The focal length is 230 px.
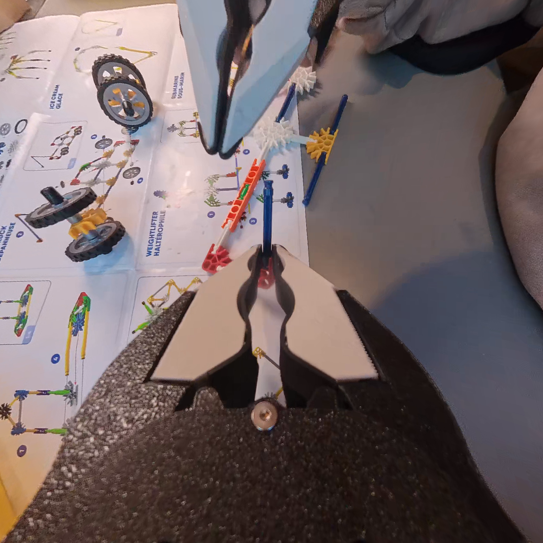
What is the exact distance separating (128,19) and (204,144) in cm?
36.2

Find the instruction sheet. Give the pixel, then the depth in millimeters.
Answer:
(176, 235), 198 millimeters

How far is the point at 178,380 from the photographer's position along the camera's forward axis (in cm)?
6.3

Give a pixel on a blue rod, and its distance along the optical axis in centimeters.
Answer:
(267, 214), 13.6 centimeters

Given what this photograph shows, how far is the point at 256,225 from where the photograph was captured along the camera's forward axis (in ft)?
0.640

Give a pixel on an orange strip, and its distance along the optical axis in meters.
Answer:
[245,195], 0.196 meters

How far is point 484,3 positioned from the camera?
0.195 meters

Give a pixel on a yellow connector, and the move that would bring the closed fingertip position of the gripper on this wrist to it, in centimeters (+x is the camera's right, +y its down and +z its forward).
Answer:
(321,144), offset (4.6, -10.2, 5.6)

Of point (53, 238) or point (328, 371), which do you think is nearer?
point (328, 371)

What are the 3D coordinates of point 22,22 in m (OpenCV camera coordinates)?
(-0.348, -0.348, 0.318)

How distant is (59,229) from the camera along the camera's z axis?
0.206 meters

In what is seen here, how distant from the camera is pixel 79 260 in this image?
173mm

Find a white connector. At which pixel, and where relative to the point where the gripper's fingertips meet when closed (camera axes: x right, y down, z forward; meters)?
[273,133], offset (0.002, -0.121, 0.072)

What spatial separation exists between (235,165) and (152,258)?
0.115 metres

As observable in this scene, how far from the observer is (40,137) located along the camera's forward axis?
24.4 cm

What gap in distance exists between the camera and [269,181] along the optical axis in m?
0.133

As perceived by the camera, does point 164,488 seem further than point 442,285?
No

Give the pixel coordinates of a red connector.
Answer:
(265,276)

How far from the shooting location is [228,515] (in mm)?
39

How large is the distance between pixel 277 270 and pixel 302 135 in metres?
0.168

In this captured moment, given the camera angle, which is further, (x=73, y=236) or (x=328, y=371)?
(x=73, y=236)

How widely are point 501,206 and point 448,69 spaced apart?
16.2 cm

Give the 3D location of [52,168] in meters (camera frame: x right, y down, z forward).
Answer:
(-0.222, -0.104, 0.230)
